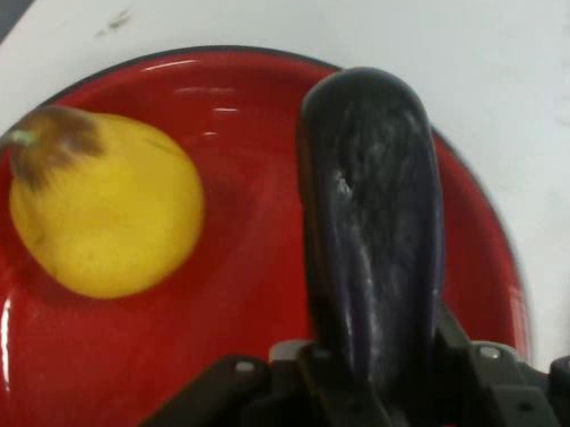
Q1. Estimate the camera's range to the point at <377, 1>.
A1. 32.6 cm

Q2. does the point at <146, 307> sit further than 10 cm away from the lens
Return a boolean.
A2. True

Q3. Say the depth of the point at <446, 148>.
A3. 28.4 cm

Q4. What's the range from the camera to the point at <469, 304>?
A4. 27.9 cm

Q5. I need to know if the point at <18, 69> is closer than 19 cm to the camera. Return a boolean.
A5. False

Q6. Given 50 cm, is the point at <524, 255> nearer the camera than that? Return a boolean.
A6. True

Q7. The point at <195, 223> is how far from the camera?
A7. 27.8 cm

